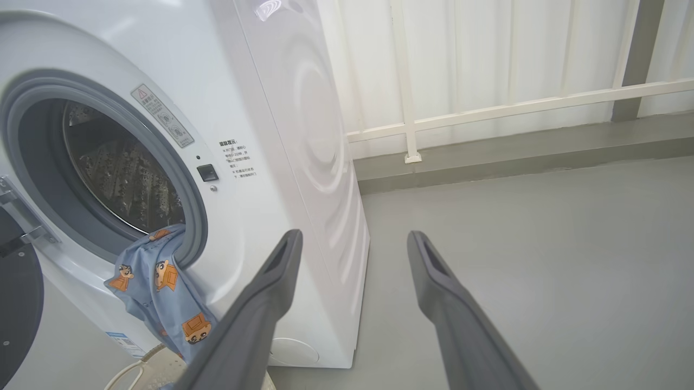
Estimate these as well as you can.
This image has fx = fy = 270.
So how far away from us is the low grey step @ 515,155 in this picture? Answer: ~1.041 m
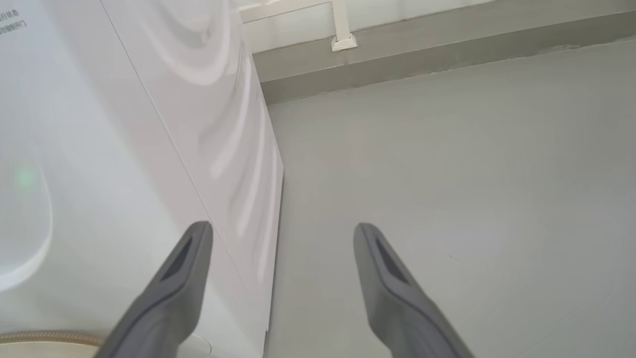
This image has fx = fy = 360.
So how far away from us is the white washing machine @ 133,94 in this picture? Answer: ~0.256 m
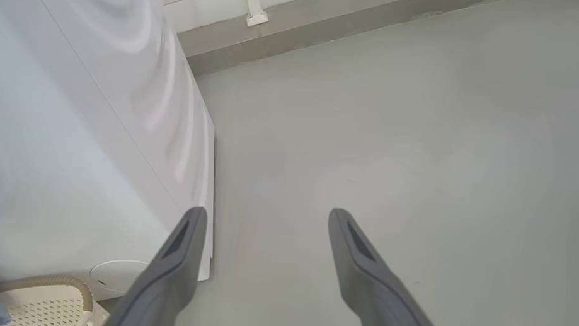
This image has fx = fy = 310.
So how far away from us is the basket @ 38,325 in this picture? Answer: ~0.445 m
